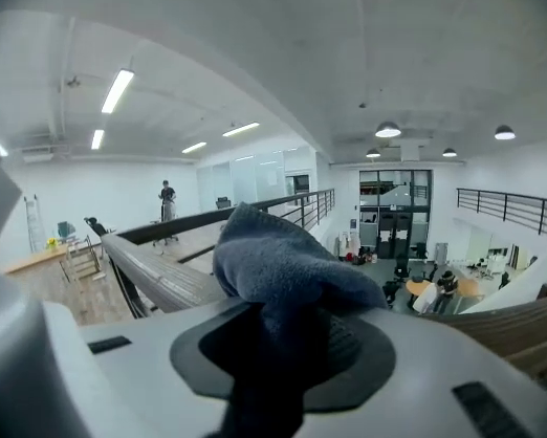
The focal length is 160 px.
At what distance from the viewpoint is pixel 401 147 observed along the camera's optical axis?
4.423 m

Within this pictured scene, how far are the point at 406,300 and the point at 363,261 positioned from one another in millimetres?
2998

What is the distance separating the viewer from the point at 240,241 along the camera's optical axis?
0.105 meters

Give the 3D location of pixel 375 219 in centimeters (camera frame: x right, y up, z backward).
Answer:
(501.7, -3.4, -692.7)

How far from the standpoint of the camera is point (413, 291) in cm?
359.2

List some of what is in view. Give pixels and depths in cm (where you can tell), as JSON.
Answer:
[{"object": "handrail", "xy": [160, 280]}, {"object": "cloth", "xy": [286, 262], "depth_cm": 9.2}]

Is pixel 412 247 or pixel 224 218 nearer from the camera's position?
pixel 224 218

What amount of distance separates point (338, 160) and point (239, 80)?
6.578m

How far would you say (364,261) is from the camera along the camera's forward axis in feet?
22.941

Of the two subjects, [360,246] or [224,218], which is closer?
[224,218]

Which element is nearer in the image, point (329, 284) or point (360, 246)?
point (329, 284)

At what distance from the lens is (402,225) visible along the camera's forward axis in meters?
6.343

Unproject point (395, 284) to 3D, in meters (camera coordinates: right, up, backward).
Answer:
(3.516, -1.920, -3.681)

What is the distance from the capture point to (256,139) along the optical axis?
221.08 inches

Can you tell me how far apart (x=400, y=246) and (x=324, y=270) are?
355.79 inches

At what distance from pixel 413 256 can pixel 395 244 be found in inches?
45.31

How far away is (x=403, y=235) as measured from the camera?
6355mm

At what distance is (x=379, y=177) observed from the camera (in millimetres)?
6550
